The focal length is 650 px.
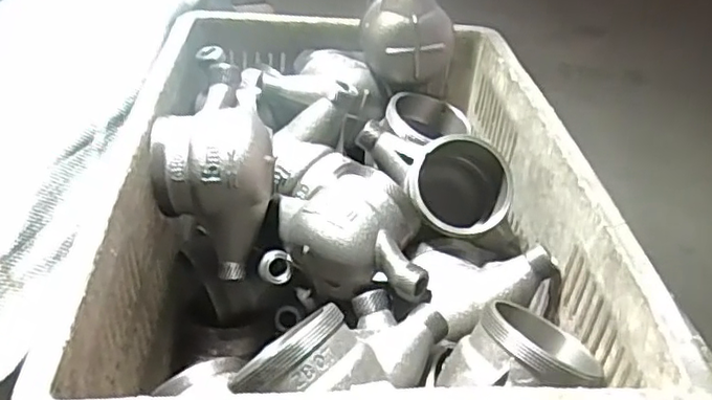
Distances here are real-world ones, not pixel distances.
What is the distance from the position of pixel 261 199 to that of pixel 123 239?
116 mm

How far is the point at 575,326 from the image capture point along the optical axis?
444 mm

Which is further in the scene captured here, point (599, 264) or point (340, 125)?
point (340, 125)

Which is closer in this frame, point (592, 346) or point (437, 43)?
point (592, 346)

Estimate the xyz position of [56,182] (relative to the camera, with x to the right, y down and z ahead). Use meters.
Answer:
(-0.234, -0.013, 0.510)

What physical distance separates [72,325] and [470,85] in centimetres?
49.4

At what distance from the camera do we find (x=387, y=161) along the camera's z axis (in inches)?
21.18

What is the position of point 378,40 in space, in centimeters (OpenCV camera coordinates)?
(2.0, -14.3, 58.6)

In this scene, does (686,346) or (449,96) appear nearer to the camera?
(686,346)

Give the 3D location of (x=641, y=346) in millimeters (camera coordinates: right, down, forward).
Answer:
(156, 80, 357)

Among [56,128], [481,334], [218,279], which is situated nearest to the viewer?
[481,334]

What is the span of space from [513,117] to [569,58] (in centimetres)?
237.6

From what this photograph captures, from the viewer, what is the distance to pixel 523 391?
0.998 feet

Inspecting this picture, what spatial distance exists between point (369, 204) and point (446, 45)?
0.656ft

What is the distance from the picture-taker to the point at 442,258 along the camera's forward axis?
0.497 meters

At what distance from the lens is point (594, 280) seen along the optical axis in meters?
0.418

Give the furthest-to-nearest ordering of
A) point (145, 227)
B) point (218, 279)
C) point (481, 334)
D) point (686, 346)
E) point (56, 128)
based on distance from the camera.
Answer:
point (56, 128)
point (218, 279)
point (145, 227)
point (481, 334)
point (686, 346)

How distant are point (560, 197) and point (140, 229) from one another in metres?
0.299

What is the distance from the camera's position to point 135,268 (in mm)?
430

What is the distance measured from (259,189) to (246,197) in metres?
0.011

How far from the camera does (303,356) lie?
0.354 meters

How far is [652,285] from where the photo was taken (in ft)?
1.197

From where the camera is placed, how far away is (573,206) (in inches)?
17.98
